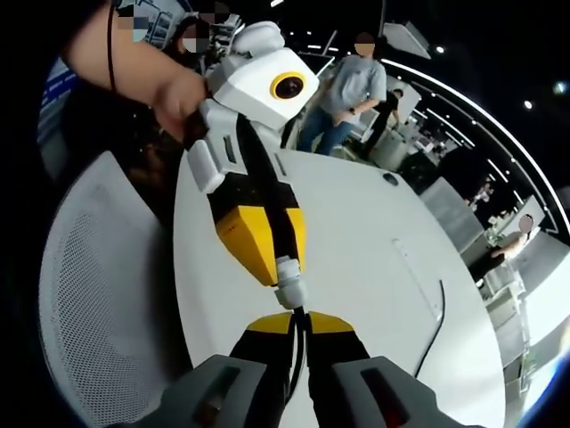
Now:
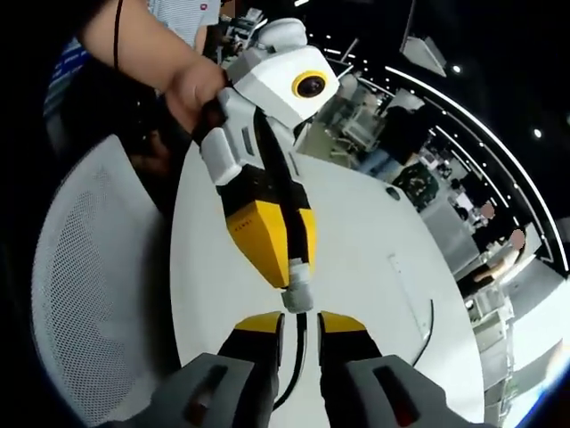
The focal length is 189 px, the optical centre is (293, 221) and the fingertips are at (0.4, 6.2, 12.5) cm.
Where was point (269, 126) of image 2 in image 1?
[253, 130]
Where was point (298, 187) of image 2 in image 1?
[285, 187]
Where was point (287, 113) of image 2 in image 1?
[269, 116]
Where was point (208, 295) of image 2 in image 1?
[215, 296]
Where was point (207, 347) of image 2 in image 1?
[219, 347]
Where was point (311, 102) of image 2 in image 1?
[291, 103]
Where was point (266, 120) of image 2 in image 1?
[251, 125]
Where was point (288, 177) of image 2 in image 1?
[273, 179]
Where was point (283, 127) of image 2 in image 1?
[268, 129]
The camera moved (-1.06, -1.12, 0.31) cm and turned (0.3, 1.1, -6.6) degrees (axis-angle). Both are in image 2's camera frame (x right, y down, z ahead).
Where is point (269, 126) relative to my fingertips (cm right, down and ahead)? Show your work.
Match in image 1: (253, 130)
Lens distortion: too large to triangulate
Estimated depth: about 14.0 cm
Right of the camera: about -2.0 cm
Down from the camera: about -7.8 cm
Offset = (right, down, depth) - fingertips = (-2.0, -7.8, 14.0) - (0.4, 6.2, 12.5) = (-2.4, -14.0, 1.5) cm
Between the fingers? no
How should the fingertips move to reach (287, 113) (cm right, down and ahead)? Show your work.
Match in image 1: (269, 116)
Lens distortion: too large to triangulate
Estimated depth: about 14.0 cm
Right of the camera: about -0.5 cm
Down from the camera: about -9.1 cm
Offset = (right, down, depth) - fingertips = (-0.5, -9.1, 14.0) - (0.4, 6.2, 12.5) = (-0.9, -15.3, 1.5) cm
Between the fingers? no
